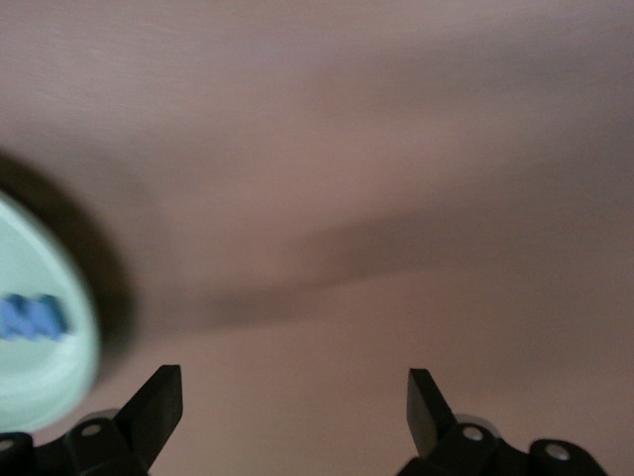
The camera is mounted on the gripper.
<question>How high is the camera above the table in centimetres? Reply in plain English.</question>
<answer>The camera is at 21.0 cm.</answer>
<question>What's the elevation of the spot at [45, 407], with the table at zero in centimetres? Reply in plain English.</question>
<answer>Its height is 2.1 cm.</answer>
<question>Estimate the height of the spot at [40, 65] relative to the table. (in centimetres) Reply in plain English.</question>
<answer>It's 0.0 cm up.</answer>
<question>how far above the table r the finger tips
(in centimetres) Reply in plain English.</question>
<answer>The drop is 8.5 cm.</answer>
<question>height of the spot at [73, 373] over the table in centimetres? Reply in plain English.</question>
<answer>It's 1.7 cm up.</answer>
